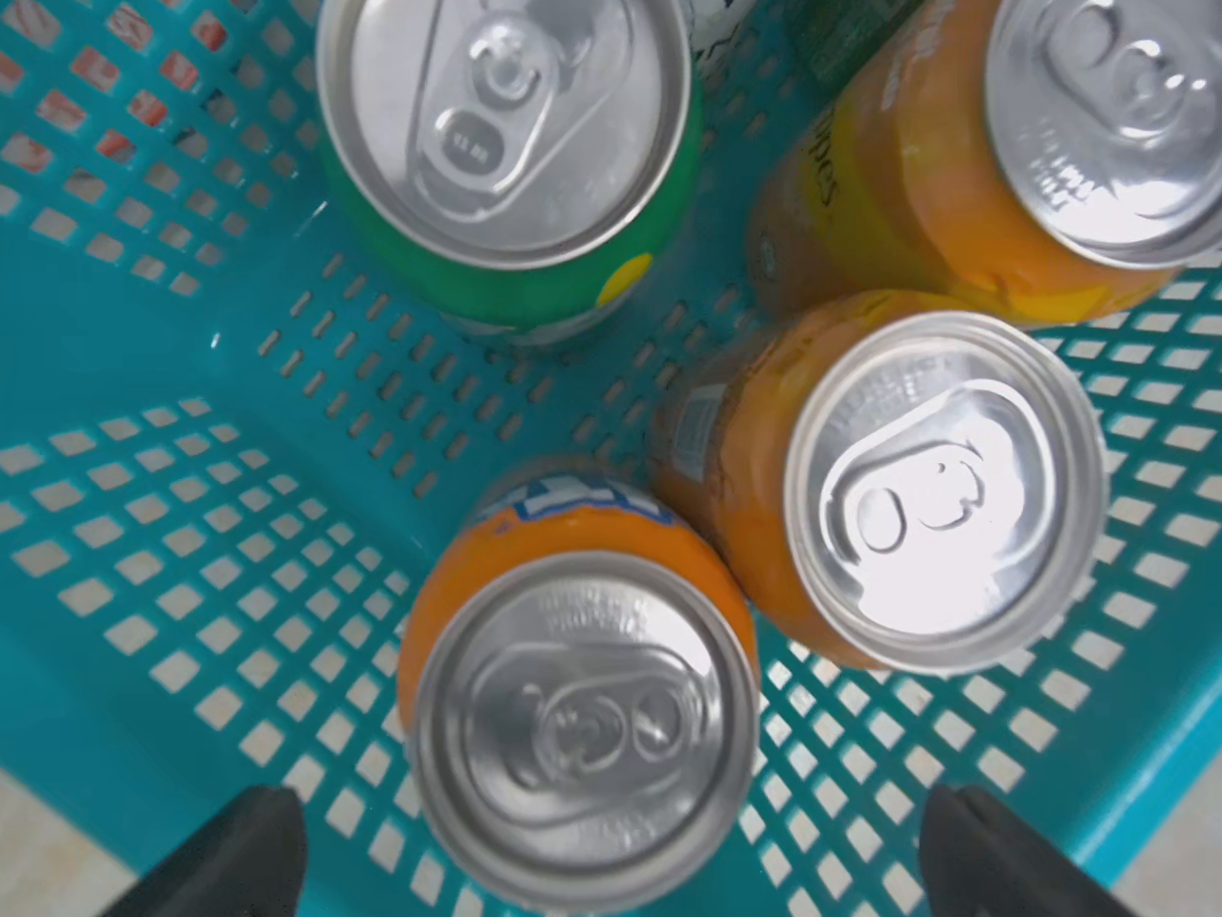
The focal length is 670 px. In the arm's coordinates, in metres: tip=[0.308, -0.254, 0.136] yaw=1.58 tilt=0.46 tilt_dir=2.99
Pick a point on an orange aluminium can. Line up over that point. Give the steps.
Orange aluminium can: pixel (587, 731)
Going straight down, the gripper lands at: (586, 771)
Gap right in the image: about 0.000 m
Gap up in the image: about 0.006 m
Image right, in the arm's axes = (cos(yaw), sin(yaw)) = (cos(1.58), sin(1.58)) = (-0.009, 1.000)
Image up, in the arm's axes = (-sin(yaw), cos(yaw)) = (-1.000, -0.009)
Move = gap right * image right + gap up * image up = 0.000 * (-0.009, 1.000) + 0.006 * (-1.000, -0.009) = (-0.006, 0.000) m
Target = tip + move = (0.308, -0.254) + (-0.006, 0.000) = (0.302, -0.254) m
Distance to move = sqrt((-0.006)^2 + 0.000^2) = 0.006 m
Lined up already (within 0.02 m)? 0.006 < 0.02, so yes
